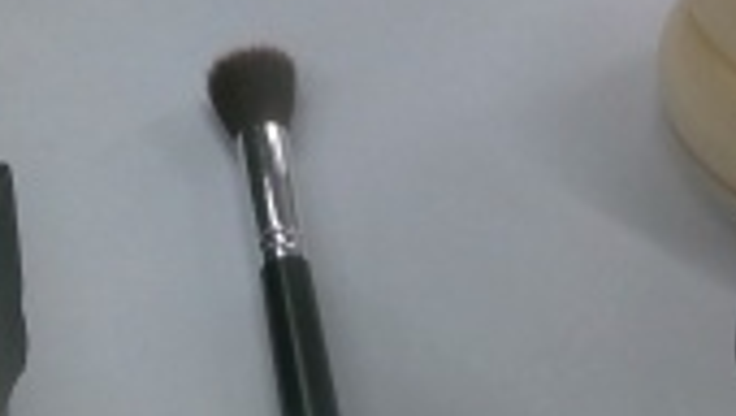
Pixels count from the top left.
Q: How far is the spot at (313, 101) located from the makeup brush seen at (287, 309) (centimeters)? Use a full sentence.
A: Between the spot at (313, 101) and the makeup brush seen at (287, 309), the distance is 8.1 centimeters.
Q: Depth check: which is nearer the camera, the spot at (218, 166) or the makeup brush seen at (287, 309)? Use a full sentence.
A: Of the spot at (218, 166) and the makeup brush seen at (287, 309), nearest the camera position is the makeup brush seen at (287, 309).
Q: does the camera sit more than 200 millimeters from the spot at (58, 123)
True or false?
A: true
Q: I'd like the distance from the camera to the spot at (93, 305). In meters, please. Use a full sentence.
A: In this image, the depth of the spot at (93, 305) is roughly 0.221 meters.
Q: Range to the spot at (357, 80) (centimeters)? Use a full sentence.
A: Seen from the camera, the spot at (357, 80) lies at a depth of 27.3 centimeters.
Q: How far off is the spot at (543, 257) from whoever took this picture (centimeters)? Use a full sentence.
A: The spot at (543, 257) has a depth from the camera of 22.5 centimeters.
